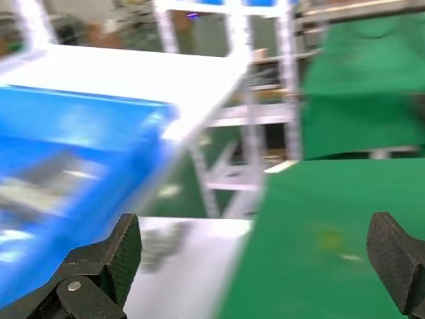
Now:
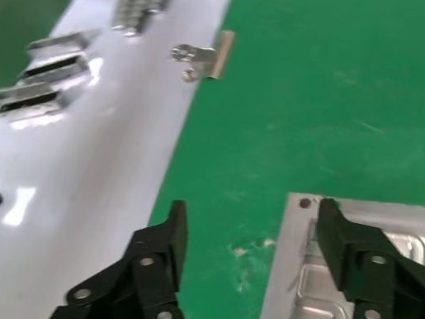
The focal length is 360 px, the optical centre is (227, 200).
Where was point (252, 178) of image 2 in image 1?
out of view
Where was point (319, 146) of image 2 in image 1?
out of view
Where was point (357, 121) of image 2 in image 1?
out of view
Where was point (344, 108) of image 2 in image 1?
out of view
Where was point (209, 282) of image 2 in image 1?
out of view
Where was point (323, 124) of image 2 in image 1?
out of view
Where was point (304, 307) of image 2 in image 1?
out of view
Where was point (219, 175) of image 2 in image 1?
out of view
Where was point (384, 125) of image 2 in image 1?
out of view
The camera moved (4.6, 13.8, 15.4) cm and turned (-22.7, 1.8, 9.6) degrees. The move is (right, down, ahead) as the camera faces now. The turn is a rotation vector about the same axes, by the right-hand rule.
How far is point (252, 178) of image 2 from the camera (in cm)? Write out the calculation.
Match in image 1: out of view, so can't triangulate
Depth by eye: about 29.2 cm
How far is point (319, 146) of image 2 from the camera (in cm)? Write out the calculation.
Match in image 1: out of view, so can't triangulate
Depth by eye: about 29.0 cm
